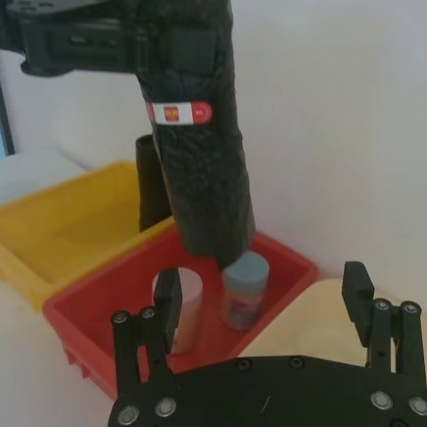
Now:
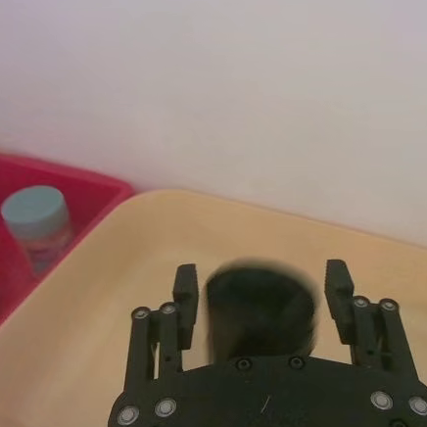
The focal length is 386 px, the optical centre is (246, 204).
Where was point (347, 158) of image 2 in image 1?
out of view
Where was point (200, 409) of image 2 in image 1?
on the gripper
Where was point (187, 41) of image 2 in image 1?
[414, 176]
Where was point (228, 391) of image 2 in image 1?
on the gripper
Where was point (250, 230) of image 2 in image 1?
hidden
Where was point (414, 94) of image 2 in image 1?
out of view
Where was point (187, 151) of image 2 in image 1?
[379, 255]
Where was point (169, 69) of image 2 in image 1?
[389, 191]
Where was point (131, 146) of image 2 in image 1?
[327, 236]
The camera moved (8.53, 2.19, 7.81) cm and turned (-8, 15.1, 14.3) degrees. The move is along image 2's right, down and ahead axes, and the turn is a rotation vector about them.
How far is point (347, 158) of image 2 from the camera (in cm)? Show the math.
Match in image 1: out of view, so can't triangulate
Depth ~ 29.4 cm
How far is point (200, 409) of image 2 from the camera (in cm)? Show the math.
Match in image 1: it moves with the camera, so can't triangulate
Depth ~ 10.0 cm
